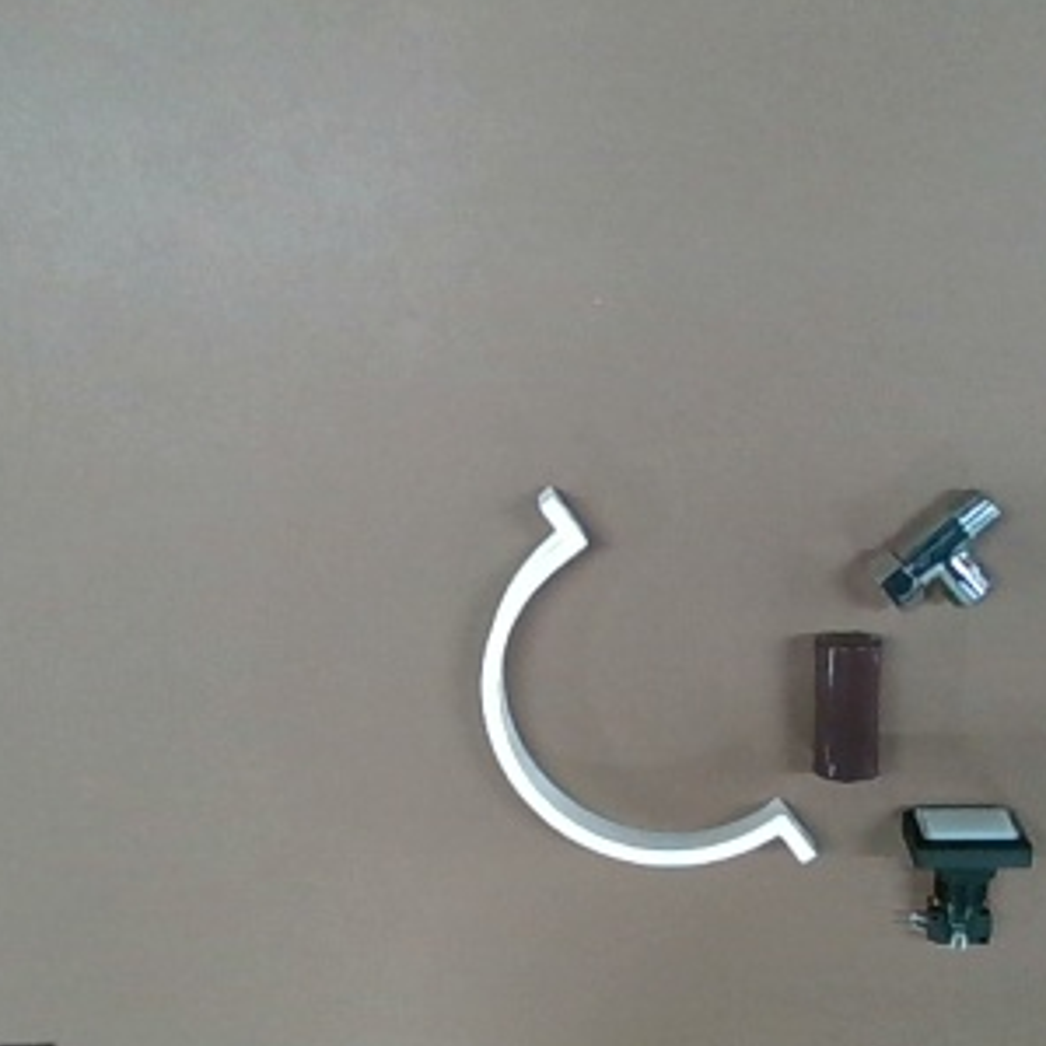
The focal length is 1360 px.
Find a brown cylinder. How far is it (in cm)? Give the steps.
Pixel: (851, 655)
Opposite edges: (845, 782), (850, 635)
Span in the image = √((850 - 845)² + (782 - 635)²) = 147 px
Actual span ≈ 6.4 cm
Distance from the camera = focal length · actual span / span in the image = 1360 · 6.4 / 147 = 59.2 cm
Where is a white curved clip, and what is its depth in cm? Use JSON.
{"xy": [662, 848], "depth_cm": 60.7}
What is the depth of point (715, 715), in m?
0.61
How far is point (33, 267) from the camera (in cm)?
58.9
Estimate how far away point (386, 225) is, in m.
0.58
